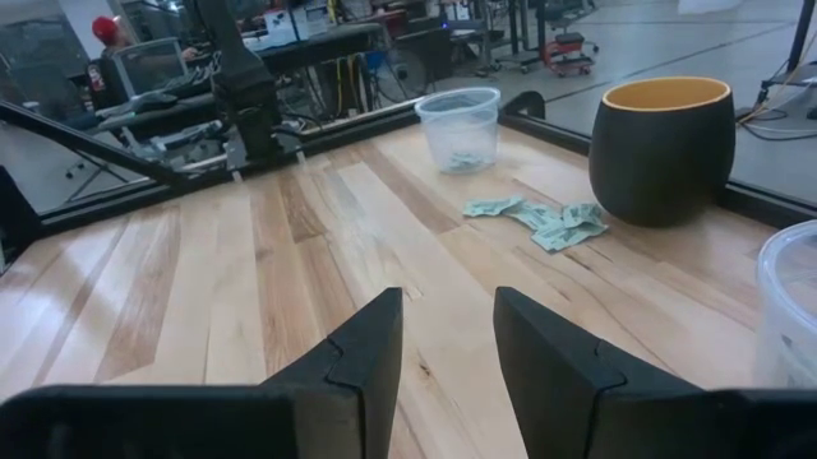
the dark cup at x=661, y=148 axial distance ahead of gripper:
21.0 centimetres
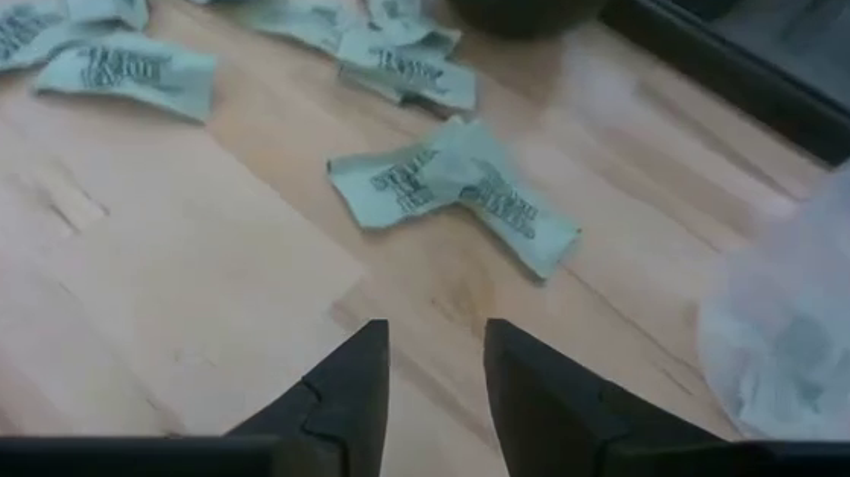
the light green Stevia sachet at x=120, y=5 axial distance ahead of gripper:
12.4 centimetres
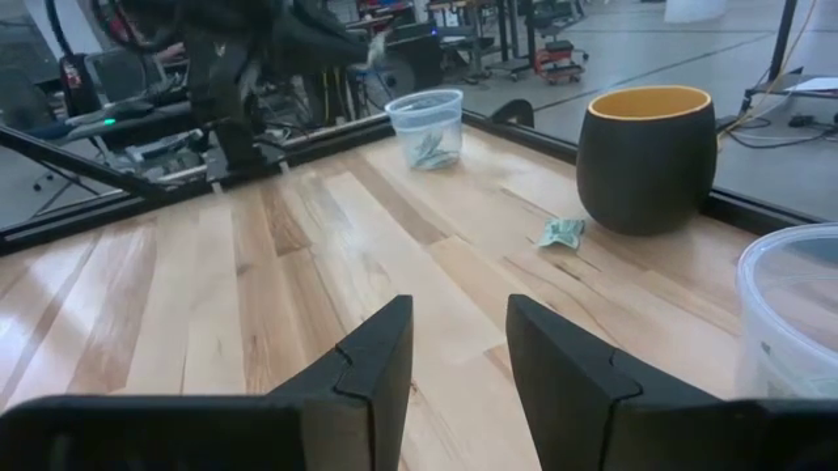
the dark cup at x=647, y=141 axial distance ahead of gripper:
21.7 centimetres
